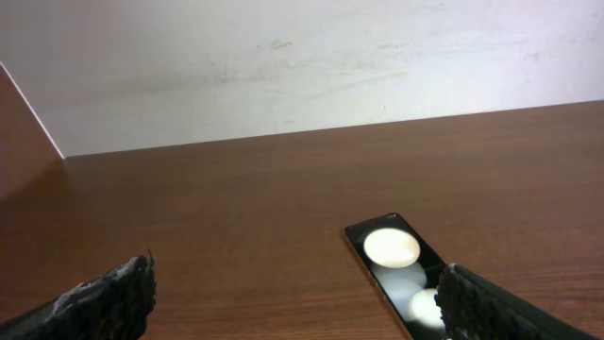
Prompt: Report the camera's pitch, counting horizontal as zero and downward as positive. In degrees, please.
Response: Around 30 deg.

